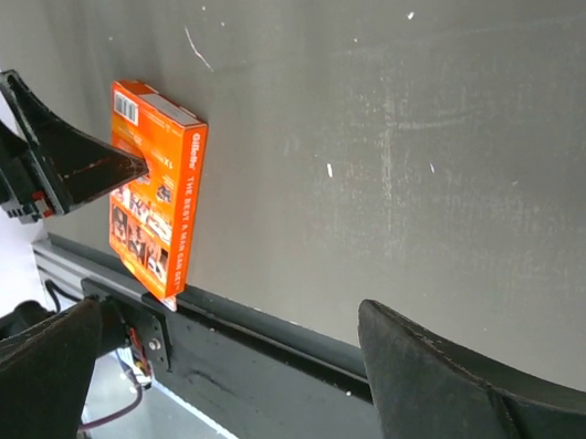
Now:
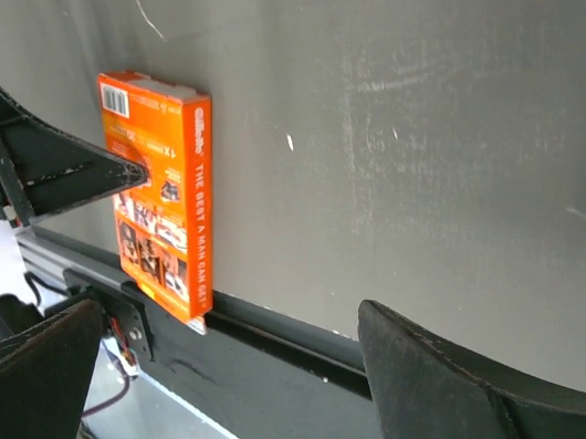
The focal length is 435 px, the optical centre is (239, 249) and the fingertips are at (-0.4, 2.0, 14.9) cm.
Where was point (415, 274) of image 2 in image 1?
[443, 296]
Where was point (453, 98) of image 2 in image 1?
[489, 140]
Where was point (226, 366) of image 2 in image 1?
[246, 378]
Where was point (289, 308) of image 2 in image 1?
[316, 324]
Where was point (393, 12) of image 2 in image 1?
[436, 62]
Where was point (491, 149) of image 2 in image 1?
[522, 187]
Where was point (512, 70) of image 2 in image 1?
[544, 119]
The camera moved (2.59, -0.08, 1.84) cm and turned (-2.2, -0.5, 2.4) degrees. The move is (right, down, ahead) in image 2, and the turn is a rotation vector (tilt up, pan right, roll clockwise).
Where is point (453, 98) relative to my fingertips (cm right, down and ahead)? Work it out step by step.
Same point in image 1: (489, 140)
Lens distortion: small
Without the rotation = (489, 140) rotated by (2.2, 0.5, -2.4) degrees = (492, 111)
Parallax in x = 492 − 453 = 39 px
Pixels from centre = 492 − 239 = 253 px
Depth = (focal length × move right − pixels from centre × move ahead) ÷ parallax = (435 × 2.59 − 253 × 1.84) ÷ 39 = (1126.65 − 465.52) ÷ 39 = 661.13 ÷ 39 = 17.0 cm
Right of the camera = (x − centre x) × depth ÷ focal length = (453 − 239) × 17.0 ÷ 435 = 8.4 cm
Down from the camera = (y − centre y) × depth ÷ focal length = (98 − 249) × 17.0 ÷ 435 = -5.9 cm
From the fingertips = (right, down, depth) − fingertips = (8.4, -5.9, 17.0) − (-0.4, 2.0, 14.9) = (8.8, -7.9, 2.1) cm
Is that point where the fingertips would close? no
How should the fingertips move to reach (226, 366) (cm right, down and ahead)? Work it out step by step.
Same point in image 1: (246, 378)
Lens distortion: small
Without the rotation = (246, 378) rotated by (2.2, 0.5, -2.4) degrees = (255, 360)
Parallax in x = 255 − 226 = 29 px
Pixels from centre = 255 − 239 = 16 px
Depth = (focal length × move right − pixels from centre × move ahead) ÷ parallax = (435 × 2.59 − 16 × 1.84) ÷ 29 = (1126.65 − 29.44) ÷ 29 = 1097.21 ÷ 29 = 37.8 cm
Right of the camera = (x − centre x) × depth ÷ focal length = (226 − 239) × 37.8 ÷ 435 = -1.1 cm
Down from the camera = (y − centre y) × depth ÷ focal length = (366 − 249) × 37.8 ÷ 435 = 10.2 cm
From the fingertips = (right, down, depth) − fingertips = (-1.1, 10.2, 37.8) − (-0.4, 2.0, 14.9) = (-0.7, 8.2, 22.9) cm
Is that point where the fingertips would close? no
